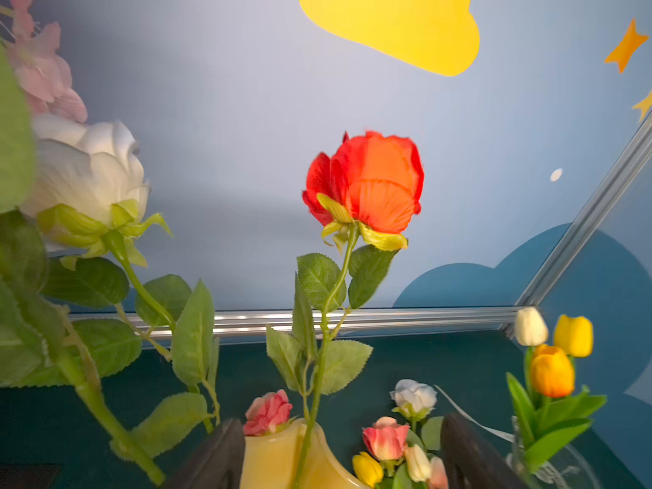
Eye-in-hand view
**In terms of distance from the camera, does the spot at pixel <482, 395> exceed the rose located at <375, 182>? True or false?**
true

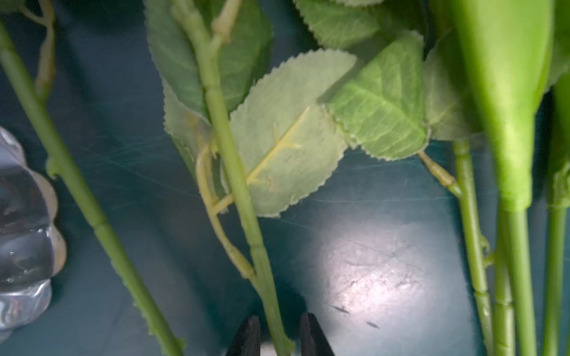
**In terms of distance from the camera, does the spot at pixel <295, 62> exceed the spot at pixel <132, 319>? True or false?**
false

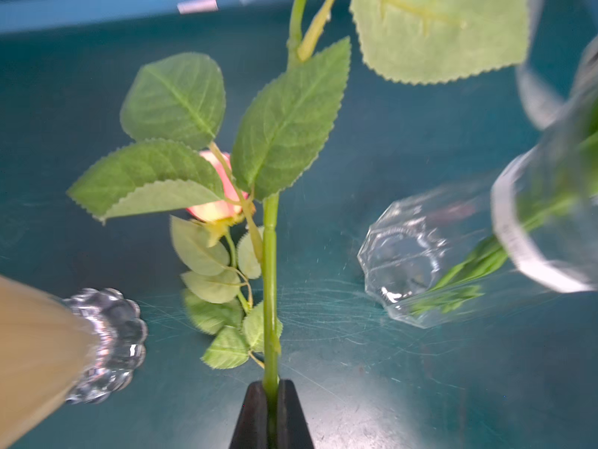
**In terms of distance from the camera, does the green stem located at <269, 272> exceed the spot at pixel <519, 315>? True or false?**
false

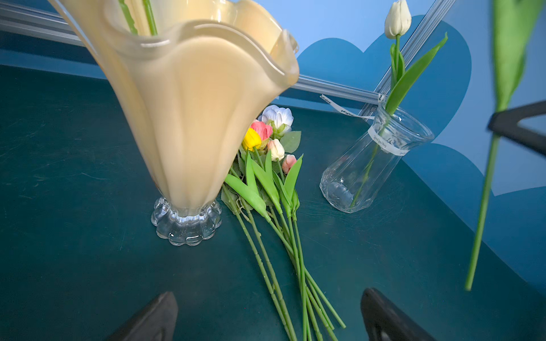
**In terms of distance from the camera, does the cream tulip located at <398, 19> exceed the spot at pixel <103, 319>? True or false?**
true

